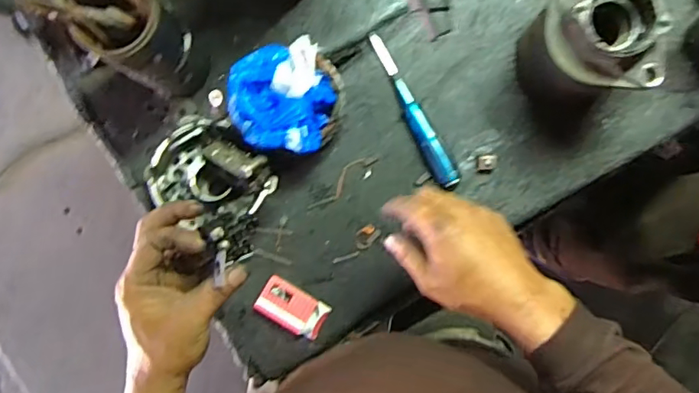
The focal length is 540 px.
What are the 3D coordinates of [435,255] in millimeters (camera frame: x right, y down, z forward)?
(72, 49, 448)

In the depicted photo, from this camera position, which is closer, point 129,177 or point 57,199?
point 129,177

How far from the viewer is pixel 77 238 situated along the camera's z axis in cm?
154.8

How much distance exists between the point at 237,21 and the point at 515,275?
43.2cm

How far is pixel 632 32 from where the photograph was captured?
496 millimetres

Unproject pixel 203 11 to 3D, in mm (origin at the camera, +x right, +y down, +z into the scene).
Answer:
(-171, -216, 628)

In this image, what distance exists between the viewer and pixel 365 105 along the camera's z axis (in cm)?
64.2

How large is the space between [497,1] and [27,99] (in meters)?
1.453

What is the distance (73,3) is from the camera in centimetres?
46.6

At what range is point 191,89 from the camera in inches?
25.21

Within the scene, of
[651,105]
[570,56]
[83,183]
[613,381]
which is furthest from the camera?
[83,183]

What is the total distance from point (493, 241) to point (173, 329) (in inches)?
10.53

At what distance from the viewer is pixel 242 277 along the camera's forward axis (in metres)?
0.437

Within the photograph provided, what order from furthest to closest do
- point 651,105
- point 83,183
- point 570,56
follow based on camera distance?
point 83,183 → point 651,105 → point 570,56

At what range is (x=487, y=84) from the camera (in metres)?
0.636

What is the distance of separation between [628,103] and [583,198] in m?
0.717

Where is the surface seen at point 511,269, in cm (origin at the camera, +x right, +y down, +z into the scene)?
(13.2, 6.0, 44.1)

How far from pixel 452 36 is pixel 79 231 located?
1305mm

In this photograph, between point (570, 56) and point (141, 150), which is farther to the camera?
point (141, 150)

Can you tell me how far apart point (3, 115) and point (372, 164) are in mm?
1405

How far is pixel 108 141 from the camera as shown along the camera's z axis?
657 millimetres

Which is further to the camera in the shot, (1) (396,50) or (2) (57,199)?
(2) (57,199)

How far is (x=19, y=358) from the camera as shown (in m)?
1.648
